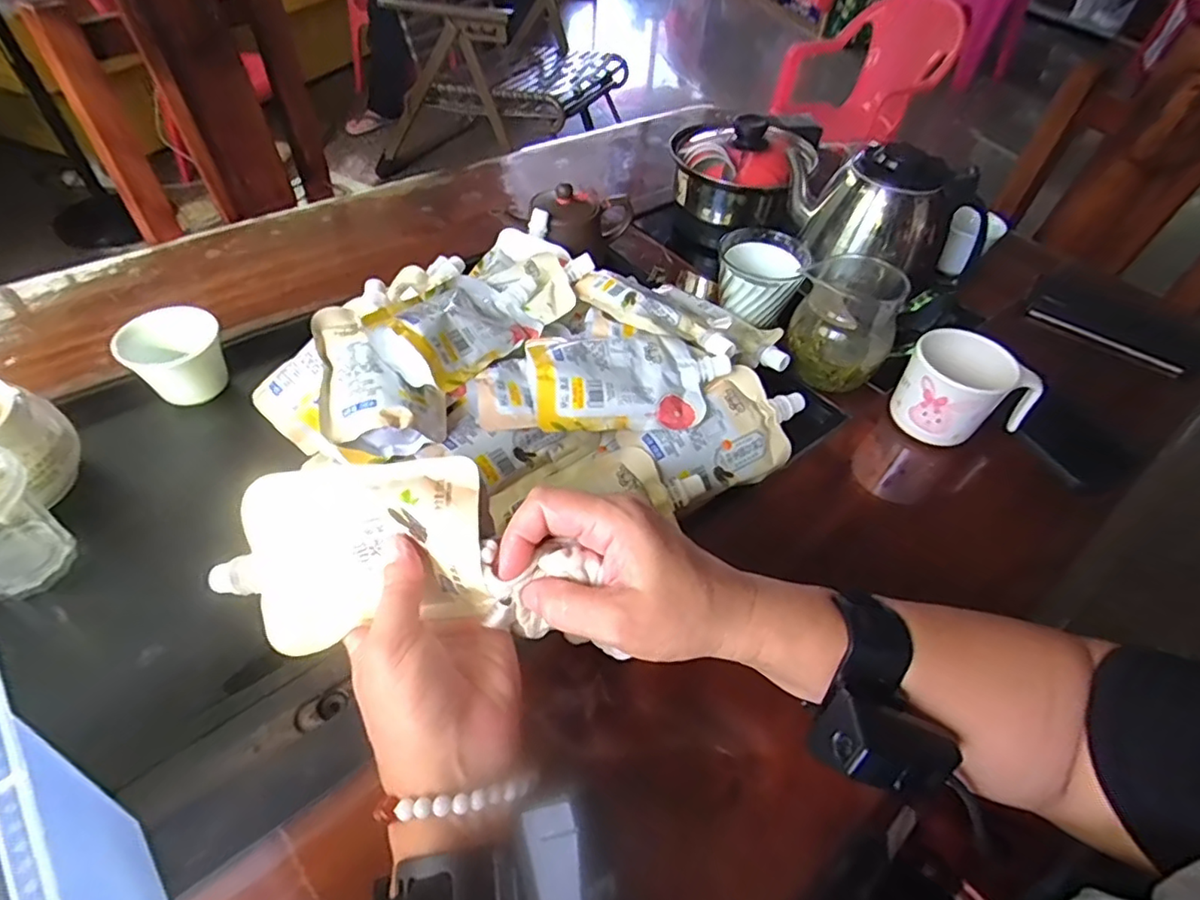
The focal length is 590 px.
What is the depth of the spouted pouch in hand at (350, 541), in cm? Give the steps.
Edges: (207, 576), (479, 537)
Actual span ≈ 14.3 cm
Apparent span = √((479 - 207)² + (576 - 537)²) = 275 px
Depth = focal length × actual span / apparent span = 590 × 14.3 / 275 = 30.7 cm
